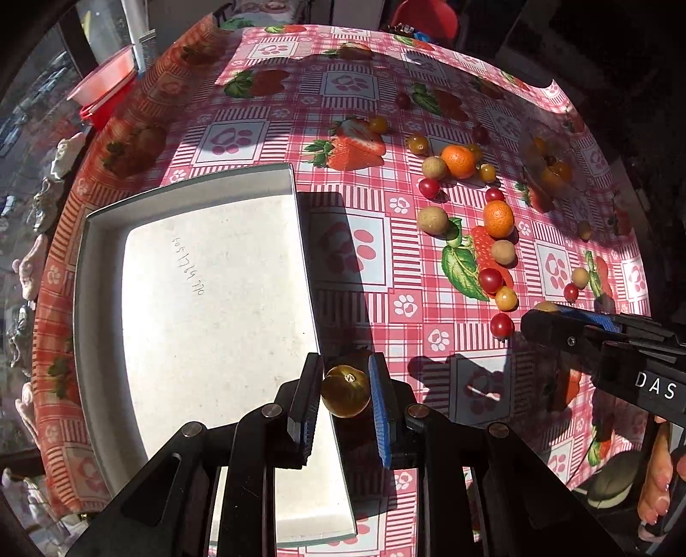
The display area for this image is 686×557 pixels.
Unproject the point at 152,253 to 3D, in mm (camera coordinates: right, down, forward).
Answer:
(-172, -35, 189)

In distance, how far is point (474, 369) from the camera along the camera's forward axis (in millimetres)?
207

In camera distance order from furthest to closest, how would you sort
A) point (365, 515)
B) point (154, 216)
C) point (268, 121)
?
point (268, 121) > point (154, 216) > point (365, 515)

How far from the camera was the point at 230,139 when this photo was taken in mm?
232

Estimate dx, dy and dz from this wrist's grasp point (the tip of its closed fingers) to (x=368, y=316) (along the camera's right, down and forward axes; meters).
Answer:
(0.018, -0.015, 0.077)

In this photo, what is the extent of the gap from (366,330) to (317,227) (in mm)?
94

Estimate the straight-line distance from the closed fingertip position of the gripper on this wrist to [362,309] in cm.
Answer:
8.1

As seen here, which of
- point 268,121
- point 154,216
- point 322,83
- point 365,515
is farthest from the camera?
point 322,83

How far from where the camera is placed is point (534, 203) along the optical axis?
26.5 centimetres

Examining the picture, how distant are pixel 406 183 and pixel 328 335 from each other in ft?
0.540

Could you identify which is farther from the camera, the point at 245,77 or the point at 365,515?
the point at 245,77

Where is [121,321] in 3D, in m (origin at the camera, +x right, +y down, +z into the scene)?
(-0.199, 0.026, 0.171)

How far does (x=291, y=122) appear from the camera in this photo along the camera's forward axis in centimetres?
24.6

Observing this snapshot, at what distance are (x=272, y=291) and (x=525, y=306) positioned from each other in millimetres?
243

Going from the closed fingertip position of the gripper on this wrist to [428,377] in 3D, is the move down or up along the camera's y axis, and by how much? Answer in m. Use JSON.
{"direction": "down", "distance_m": 0.035}

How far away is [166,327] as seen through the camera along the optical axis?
178 millimetres

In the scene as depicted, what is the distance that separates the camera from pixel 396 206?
234 millimetres

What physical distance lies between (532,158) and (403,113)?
179 mm

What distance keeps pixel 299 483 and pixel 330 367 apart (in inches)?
3.93

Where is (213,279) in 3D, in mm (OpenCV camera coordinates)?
(-106, -10, 192)

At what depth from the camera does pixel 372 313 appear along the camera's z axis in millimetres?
208

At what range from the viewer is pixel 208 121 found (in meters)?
0.235

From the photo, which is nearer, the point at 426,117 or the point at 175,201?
the point at 175,201

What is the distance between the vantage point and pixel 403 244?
0.739 ft

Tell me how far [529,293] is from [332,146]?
25.6 cm

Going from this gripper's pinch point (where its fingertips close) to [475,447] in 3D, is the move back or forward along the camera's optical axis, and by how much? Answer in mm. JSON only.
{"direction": "back", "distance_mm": 70}
